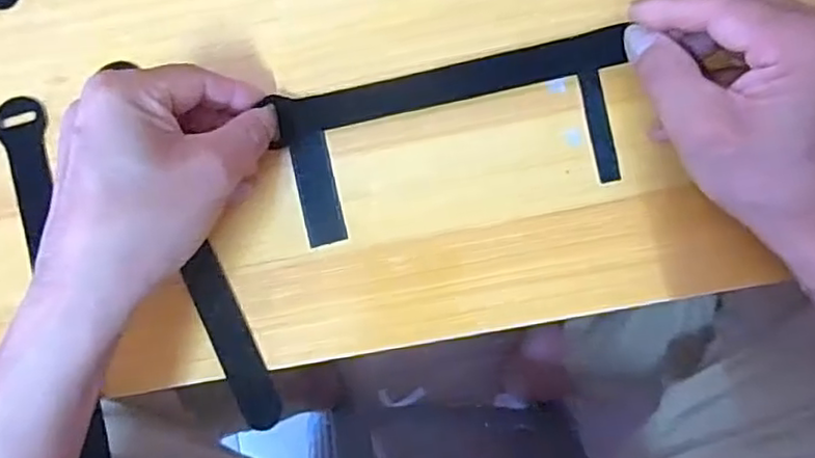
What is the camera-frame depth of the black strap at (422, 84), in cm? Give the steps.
Edge pixels: (277, 122), (623, 38)
Physical size across the line of sight: about 18.3 cm
Size in pixels = sqrt((623 - 277)^2 + (122 - 38)^2) = 356 px
Focal length: about 680 px
Distance from the camera = focal length * physical size / size in pixels = 680 * 18.3 / 356 = 35.0 cm
